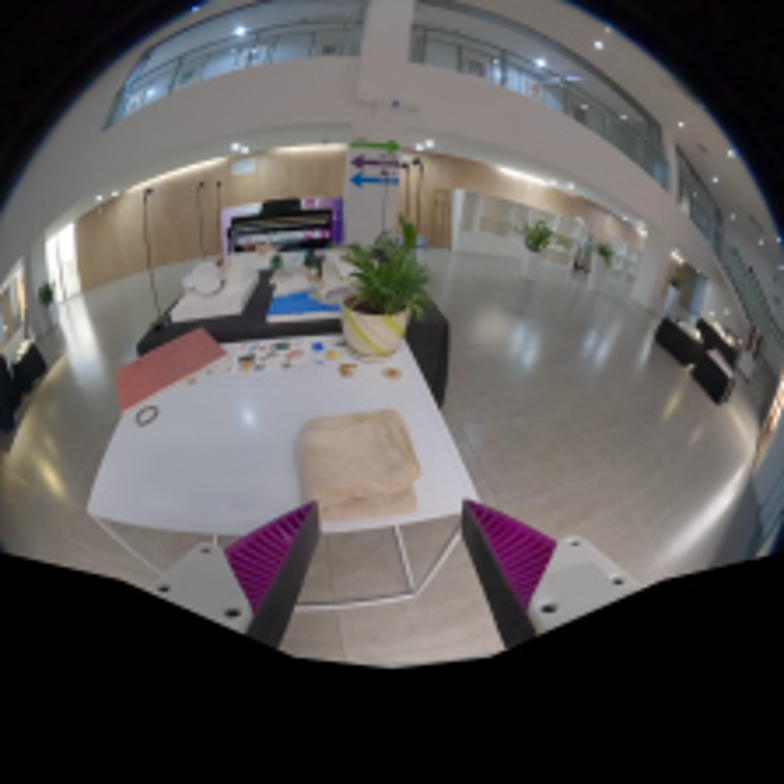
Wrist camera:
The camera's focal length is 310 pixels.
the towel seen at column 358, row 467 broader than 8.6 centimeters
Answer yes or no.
yes
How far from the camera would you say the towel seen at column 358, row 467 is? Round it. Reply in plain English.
I'd say 49 centimeters.
